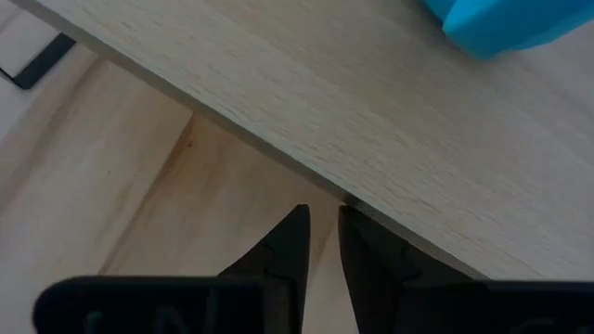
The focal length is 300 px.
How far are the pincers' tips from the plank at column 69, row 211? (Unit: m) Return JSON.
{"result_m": 0.190}
